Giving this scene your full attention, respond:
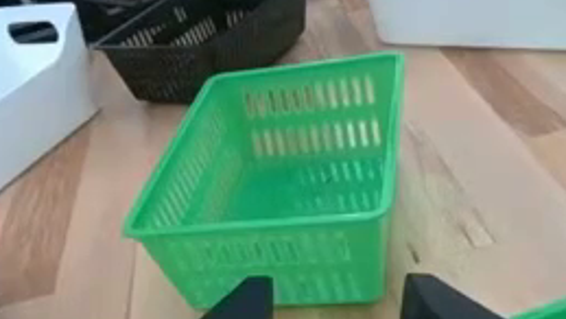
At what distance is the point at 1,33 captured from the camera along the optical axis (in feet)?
1.85

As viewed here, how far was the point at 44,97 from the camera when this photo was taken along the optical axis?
1.661 ft

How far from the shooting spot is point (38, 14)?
21.37 inches

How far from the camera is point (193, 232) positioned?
0.29 meters

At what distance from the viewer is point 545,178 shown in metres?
0.37

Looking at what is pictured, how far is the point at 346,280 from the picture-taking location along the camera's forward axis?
0.974 feet

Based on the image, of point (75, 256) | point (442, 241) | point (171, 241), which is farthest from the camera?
point (75, 256)

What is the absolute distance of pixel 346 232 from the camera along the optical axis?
27.7 centimetres

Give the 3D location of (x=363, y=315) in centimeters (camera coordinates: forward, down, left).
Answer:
(31.1, 6.9, -3.6)

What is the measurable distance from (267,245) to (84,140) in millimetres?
282

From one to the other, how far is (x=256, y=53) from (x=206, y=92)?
0.516ft

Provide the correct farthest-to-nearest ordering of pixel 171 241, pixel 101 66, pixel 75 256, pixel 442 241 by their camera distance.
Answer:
pixel 101 66, pixel 75 256, pixel 442 241, pixel 171 241

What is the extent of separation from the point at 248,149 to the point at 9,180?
184 millimetres

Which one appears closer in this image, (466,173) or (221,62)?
(466,173)

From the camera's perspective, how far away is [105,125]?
1.772 feet

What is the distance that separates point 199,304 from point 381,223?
9.8cm

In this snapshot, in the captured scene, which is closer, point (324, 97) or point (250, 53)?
point (324, 97)

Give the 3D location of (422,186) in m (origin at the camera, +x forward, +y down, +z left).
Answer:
(0.385, 0.015, -0.075)

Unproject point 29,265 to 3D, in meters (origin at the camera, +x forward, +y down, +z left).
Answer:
(0.399, 0.061, 0.146)

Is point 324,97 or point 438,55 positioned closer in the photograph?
point 324,97

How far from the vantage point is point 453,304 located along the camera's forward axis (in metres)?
0.09

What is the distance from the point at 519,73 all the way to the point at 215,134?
21.1 centimetres

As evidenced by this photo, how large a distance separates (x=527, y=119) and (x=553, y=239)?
11.3cm
